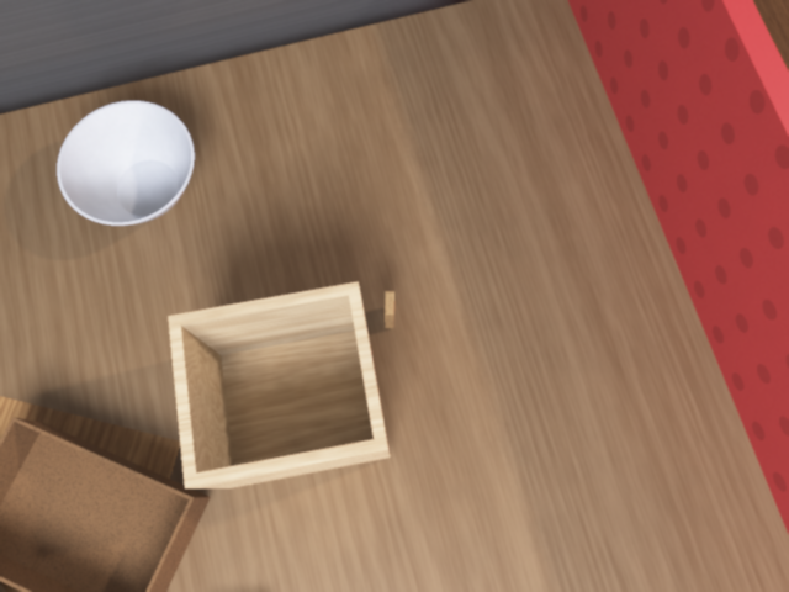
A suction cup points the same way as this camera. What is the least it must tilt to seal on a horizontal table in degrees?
16
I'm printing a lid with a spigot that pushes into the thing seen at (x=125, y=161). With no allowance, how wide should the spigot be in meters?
0.117
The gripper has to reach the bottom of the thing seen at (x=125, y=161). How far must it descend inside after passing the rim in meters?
0.056
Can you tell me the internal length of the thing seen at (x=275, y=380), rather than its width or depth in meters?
0.124
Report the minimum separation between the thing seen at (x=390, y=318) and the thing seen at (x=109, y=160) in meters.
0.200
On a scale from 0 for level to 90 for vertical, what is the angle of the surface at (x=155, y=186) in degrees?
0
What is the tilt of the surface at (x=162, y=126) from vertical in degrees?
26
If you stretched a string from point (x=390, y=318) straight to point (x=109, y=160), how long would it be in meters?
0.314
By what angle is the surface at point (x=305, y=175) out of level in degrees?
0
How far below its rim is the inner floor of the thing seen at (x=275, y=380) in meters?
0.116
